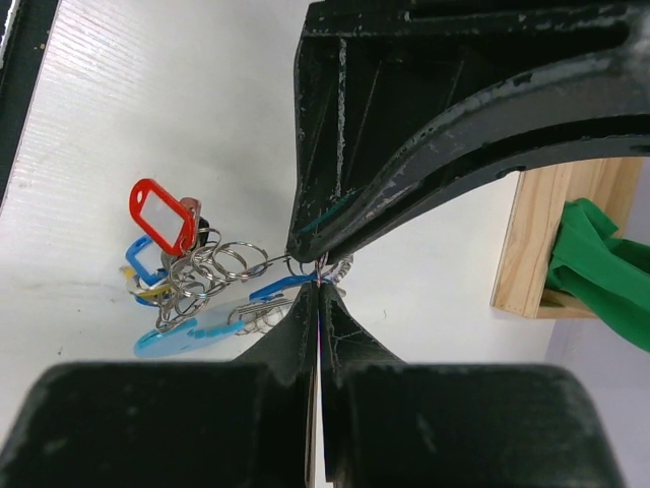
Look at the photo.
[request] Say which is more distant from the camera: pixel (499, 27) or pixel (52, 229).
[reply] Pixel (52, 229) is farther.
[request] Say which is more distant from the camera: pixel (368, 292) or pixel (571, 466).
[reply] Pixel (368, 292) is farther.
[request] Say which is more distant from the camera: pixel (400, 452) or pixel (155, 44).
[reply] Pixel (155, 44) is farther.
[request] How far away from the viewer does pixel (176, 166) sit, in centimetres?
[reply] 25.0 cm, roughly.
